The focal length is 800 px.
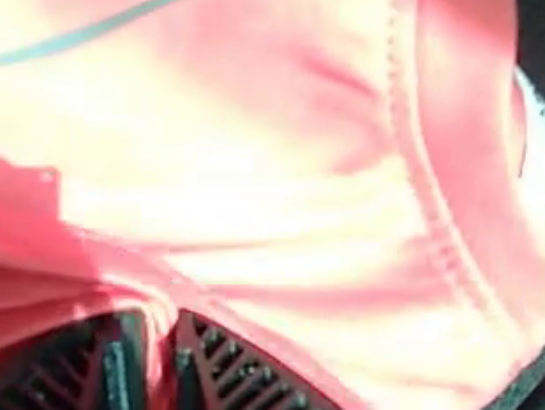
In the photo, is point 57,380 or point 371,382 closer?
point 57,380

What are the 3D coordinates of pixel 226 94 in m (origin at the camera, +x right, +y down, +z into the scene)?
(-0.007, -0.018, 0.129)

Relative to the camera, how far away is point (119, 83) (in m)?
0.127

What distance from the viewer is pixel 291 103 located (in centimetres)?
13.0

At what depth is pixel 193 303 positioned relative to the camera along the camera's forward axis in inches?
5.33

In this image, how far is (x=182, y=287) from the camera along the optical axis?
5.33 inches

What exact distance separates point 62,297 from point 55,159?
0.023m

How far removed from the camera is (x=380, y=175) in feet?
0.447

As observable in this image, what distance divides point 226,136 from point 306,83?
0.051ft

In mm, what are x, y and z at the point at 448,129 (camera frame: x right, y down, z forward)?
(28, -12, 133)

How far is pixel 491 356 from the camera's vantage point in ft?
0.490

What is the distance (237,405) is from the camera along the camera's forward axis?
0.353ft

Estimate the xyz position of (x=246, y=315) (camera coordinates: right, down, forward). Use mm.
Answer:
(-5, 19, 139)

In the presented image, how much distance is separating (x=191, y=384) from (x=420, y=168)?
52 millimetres

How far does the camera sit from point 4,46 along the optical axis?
0.404 ft

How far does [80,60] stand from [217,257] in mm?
40

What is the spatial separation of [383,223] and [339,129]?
0.060ft

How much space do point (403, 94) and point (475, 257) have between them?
32 mm

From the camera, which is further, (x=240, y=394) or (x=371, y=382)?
(x=371, y=382)

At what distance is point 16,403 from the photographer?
10.2cm
